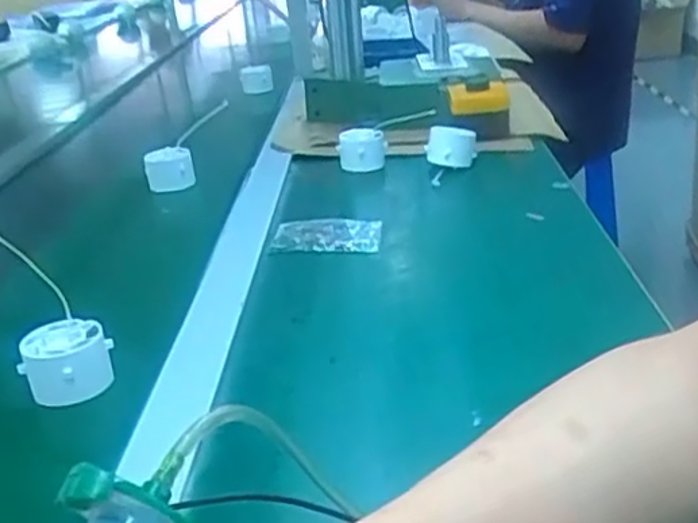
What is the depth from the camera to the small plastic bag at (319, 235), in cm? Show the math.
Opposite edges: (274, 235), (381, 236)
Real span across the line of sight ≈ 9.7 cm
Span in the image = √((381 - 274)² + (236 - 235)²) = 107 px
Focal length ≈ 830 px
Depth = focal length · real span / span in the image = 830 · 9.7 / 107 = 75.2 cm
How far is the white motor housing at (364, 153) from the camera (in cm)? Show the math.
Opposite edges: (336, 148), (387, 148)
Real span across the line of sight ≈ 5.6 cm
Span in the image = 387 - 336 = 51 px
Depth = focal length · real span / span in the image = 830 · 5.6 / 51 = 91.1 cm
